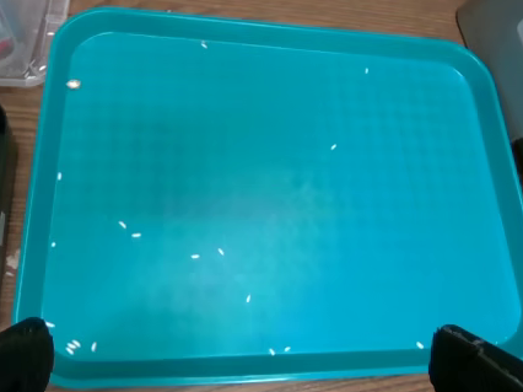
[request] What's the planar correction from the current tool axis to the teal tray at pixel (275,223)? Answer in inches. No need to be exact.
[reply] Go 1 in to the right and 3 in down.
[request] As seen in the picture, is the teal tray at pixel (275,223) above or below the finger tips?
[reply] The teal tray at pixel (275,223) appears above the finger tips in the picture.
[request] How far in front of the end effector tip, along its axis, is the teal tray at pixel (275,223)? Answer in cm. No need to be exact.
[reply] 21 cm more.
